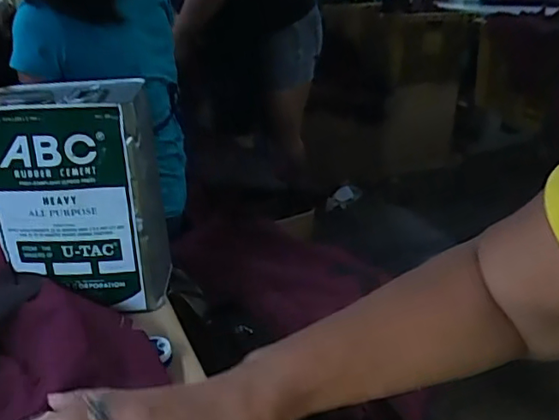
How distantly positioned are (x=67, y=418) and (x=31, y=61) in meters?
0.75

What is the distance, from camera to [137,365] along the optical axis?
0.49 metres

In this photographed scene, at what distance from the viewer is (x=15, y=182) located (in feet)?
1.69

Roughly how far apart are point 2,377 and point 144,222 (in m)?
0.19

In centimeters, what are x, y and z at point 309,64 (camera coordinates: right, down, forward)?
(9.7, -47.1, 180.2)

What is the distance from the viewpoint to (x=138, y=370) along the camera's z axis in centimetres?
48.8

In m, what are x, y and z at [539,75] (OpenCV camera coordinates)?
(0.701, -0.362, 1.526)

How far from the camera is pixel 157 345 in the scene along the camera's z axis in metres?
0.51

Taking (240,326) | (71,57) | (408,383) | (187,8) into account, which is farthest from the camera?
(187,8)

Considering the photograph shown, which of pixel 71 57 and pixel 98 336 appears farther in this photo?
pixel 71 57

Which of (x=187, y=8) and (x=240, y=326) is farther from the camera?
(x=187, y=8)

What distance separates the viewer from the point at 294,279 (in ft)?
3.01

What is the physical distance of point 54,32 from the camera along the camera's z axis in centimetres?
87.3

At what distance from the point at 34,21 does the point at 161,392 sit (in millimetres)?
758

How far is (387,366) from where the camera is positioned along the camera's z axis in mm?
332

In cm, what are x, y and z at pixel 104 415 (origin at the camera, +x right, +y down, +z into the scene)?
(-9.4, 11.0, 29.2)

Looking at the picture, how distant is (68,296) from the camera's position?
0.52 meters

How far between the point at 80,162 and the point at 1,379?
20.2 centimetres

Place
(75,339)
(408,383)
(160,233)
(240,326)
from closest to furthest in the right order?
1. (408,383)
2. (75,339)
3. (160,233)
4. (240,326)

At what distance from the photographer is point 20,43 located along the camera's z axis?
87.4 cm

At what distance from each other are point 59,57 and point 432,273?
767 mm

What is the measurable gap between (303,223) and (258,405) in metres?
1.42

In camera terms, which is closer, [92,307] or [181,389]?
[181,389]
